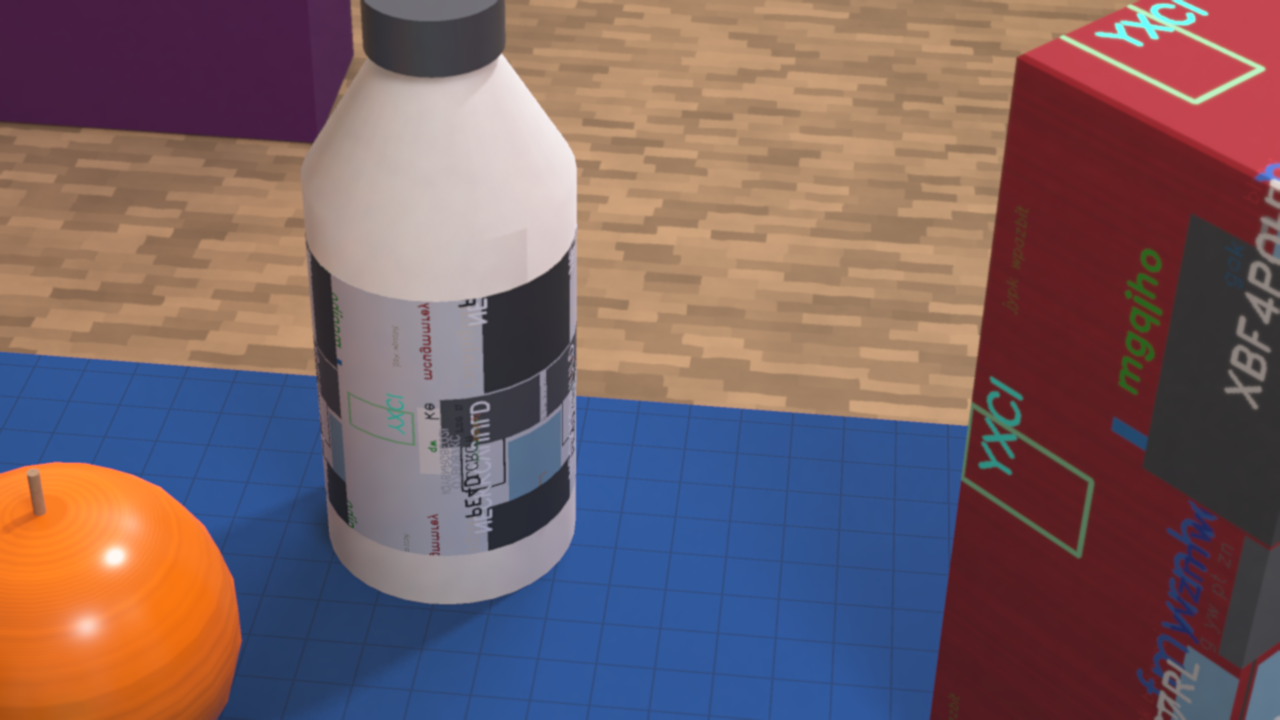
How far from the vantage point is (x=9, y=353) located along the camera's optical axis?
0.61 m

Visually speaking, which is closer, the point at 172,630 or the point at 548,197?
the point at 172,630

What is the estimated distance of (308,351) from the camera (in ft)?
5.66

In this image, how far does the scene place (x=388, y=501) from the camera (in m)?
0.52

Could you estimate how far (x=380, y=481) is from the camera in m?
0.52

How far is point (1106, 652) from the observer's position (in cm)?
43.8

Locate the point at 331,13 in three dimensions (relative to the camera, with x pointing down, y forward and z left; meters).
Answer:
(-0.296, 1.973, 0.263)

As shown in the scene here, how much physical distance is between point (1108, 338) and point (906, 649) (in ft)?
0.47

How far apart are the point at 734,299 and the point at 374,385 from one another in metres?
1.29

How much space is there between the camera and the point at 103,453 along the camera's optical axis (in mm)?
582

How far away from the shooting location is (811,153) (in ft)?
6.45

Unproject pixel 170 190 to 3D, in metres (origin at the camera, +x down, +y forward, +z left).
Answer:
(-0.139, 1.901, 0.386)

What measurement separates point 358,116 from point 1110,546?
0.585 feet

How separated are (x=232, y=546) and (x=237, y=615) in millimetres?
75

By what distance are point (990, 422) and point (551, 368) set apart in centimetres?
11.6

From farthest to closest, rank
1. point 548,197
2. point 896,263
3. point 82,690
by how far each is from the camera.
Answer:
point 896,263 > point 548,197 > point 82,690

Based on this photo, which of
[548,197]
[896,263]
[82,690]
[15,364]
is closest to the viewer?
[82,690]

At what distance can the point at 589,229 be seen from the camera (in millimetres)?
1866

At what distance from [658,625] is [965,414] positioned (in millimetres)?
1168

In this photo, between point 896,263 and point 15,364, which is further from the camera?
point 896,263

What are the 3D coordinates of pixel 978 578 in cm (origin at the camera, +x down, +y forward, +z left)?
(4.3, 46.0, -6.7)

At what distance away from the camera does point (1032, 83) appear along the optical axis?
396 mm
